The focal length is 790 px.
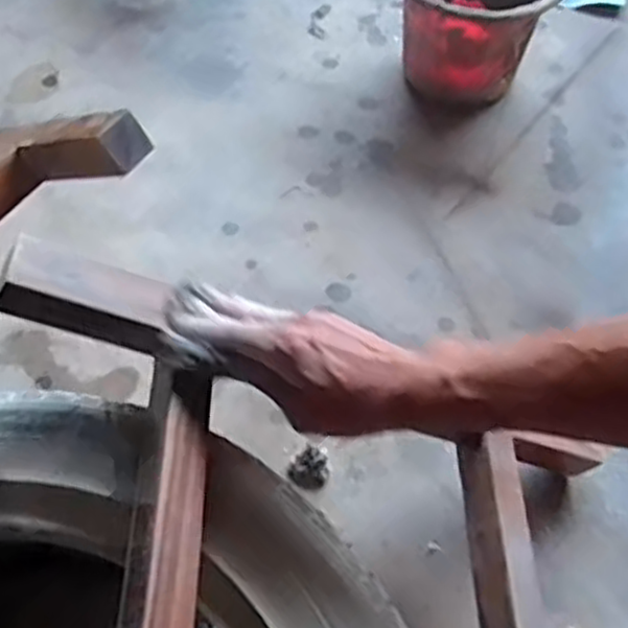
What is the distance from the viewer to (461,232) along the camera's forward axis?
3.079ft

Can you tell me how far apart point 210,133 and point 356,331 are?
1.932 feet

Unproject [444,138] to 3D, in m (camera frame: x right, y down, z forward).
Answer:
(0.178, -0.241, 1.047)

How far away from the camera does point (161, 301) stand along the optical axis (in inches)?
21.71

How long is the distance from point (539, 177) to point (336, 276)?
1.027ft

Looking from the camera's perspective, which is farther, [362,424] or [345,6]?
[345,6]

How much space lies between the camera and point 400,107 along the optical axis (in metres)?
1.07

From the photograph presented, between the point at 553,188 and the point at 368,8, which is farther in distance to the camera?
the point at 368,8

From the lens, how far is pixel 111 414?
0.57 metres

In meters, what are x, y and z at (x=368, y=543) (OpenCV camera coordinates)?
(0.049, 0.205, 0.746)

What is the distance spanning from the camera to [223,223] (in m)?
0.94

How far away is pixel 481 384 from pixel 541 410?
36 millimetres

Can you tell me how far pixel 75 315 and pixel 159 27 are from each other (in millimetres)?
754

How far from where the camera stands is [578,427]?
0.44 meters

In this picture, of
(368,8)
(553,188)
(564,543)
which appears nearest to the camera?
(564,543)

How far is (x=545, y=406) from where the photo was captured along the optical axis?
438mm

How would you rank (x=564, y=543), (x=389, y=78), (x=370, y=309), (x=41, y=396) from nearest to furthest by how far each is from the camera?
(x=41, y=396), (x=564, y=543), (x=370, y=309), (x=389, y=78)

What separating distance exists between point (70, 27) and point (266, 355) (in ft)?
2.78

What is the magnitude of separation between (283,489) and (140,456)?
3.95 inches

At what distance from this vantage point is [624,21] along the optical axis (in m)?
1.20

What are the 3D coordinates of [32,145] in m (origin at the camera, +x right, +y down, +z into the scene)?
(-0.238, -0.144, 0.651)

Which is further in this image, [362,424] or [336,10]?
[336,10]

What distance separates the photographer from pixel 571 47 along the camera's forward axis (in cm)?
115.5
